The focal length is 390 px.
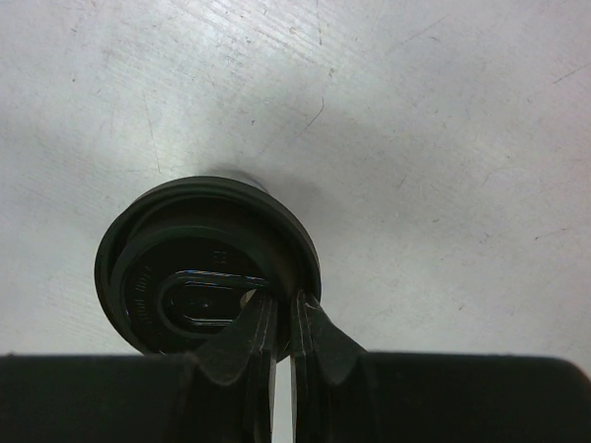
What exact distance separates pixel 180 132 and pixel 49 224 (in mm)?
111

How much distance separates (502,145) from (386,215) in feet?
0.267

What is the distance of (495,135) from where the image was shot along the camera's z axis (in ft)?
0.779

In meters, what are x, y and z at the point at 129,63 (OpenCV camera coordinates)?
(-0.094, -0.090, 0.218)

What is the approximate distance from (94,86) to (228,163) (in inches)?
3.49

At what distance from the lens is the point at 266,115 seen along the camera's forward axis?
0.756 ft

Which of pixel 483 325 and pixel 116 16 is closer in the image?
pixel 116 16

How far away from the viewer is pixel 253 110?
22.9cm

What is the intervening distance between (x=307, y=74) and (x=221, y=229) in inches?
5.15

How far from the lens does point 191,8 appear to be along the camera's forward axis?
0.208 meters

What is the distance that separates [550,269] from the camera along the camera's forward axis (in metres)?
0.272

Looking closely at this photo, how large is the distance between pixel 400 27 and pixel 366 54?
2.2 centimetres

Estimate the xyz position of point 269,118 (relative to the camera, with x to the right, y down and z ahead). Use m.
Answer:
(-0.015, -0.061, 0.231)

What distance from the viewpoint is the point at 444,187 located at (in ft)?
0.817

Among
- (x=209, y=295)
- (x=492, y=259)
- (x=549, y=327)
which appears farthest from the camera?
(x=549, y=327)

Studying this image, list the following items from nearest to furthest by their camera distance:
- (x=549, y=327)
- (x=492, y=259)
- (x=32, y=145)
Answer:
1. (x=32, y=145)
2. (x=492, y=259)
3. (x=549, y=327)

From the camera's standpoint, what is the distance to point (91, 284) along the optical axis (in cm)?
27.0

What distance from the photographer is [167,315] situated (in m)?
0.147

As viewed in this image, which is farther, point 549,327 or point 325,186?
point 549,327

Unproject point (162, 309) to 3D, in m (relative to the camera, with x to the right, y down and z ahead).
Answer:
(-0.051, 0.033, 0.146)

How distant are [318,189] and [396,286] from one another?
0.299ft

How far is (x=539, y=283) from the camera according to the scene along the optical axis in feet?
0.907

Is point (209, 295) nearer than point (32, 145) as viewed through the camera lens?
Yes
